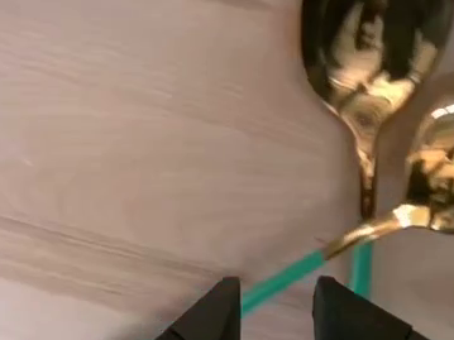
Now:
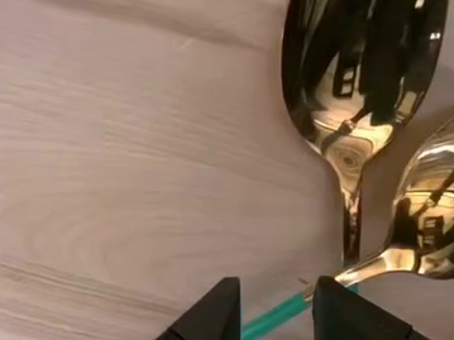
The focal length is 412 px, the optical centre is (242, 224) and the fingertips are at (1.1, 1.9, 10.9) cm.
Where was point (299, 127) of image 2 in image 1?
[315, 86]
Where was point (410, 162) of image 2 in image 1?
[426, 121]
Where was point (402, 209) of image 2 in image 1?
[417, 167]
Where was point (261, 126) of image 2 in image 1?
[279, 86]
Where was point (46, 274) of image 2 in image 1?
[75, 235]
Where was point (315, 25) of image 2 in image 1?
out of view
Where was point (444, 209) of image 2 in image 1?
out of view
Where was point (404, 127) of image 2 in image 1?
[420, 85]
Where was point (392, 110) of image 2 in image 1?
[409, 68]
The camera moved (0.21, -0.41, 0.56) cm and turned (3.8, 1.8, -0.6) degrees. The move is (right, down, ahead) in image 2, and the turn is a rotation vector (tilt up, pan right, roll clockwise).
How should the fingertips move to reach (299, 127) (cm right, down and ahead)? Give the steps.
Match in image 1: (315, 86)
Lens distortion: small
Without the rotation = (315, 86) rotated by (-3.8, -1.8, 0.6) degrees = (302, 117)
Shift in y = 117 − 127 = -10 px
Pixels from centre = 117 − 224 = -107 px
Depth = (focal length × move down − pixels from centre × move ahead) / shift = (412 × (-0.41) − (-107) × 0.56) / (-10) = (-168.92 − (-59.92)) / (-10) = -109 / (-10) = 10.9 cm
Right of the camera = (x − centre x) × depth / focal length = (299 − 242) × 10.9 / 412 = 1.5 cm
Down from the camera = (y − centre y) × depth / focal length = (127 − 224) × 10.9 / 412 = -2.6 cm
Offset = (right, down, depth) − fingertips = (1.5, -2.6, 10.9) − (1.1, 1.9, 10.9) = (0.4, -4.5, 0.0) cm
Would closing now pinch that exact spot? no
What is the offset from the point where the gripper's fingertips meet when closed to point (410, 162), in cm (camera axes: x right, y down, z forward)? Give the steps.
Match in image 1: (426, 121)
Lens distortion: small, but the shift is too small to rely on once the turn is undone
Depth by eye ≈ 11.9 cm
Right of the camera = (x − centre x) × depth / focal length = (410 − 242) × 11.9 / 412 = 4.9 cm
Down from the camera = (y − centre y) × depth / focal length = (162 − 224) × 11.9 / 412 = -1.8 cm
Offset = (right, down, depth) − fingertips = (4.9, -1.8, 11.9) − (1.1, 1.9, 10.9) = (3.8, -3.7, 1.0) cm
Would closing now pinch that exact spot? no
